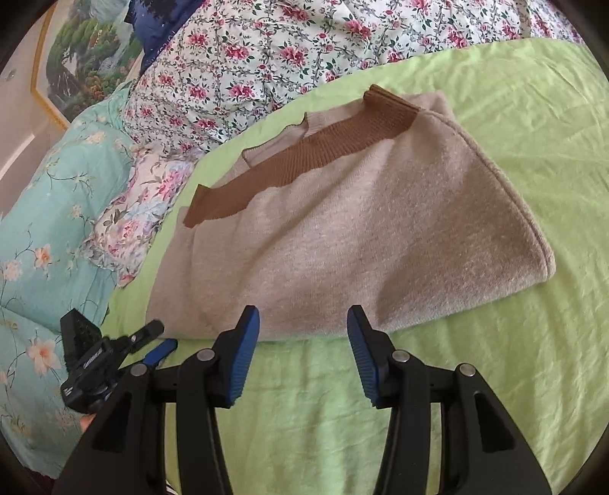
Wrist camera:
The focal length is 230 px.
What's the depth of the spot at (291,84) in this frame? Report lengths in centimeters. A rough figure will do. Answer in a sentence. The camera sees the spot at (291,84) at a depth of 40 centimeters.
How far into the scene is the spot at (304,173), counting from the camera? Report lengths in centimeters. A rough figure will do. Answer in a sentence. From where the picture was taken, the spot at (304,173) is about 25 centimeters away.
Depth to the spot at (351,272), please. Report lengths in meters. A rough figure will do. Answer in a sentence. The spot at (351,272) is at a depth of 0.17 meters.
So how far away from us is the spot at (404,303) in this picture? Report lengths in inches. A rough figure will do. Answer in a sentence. Measured from the camera, the spot at (404,303) is 5 inches away.
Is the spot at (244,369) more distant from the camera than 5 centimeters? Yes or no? Yes
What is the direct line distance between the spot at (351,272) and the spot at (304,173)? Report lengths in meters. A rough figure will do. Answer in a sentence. The segment joining the spot at (351,272) and the spot at (304,173) has a length of 0.14 meters.
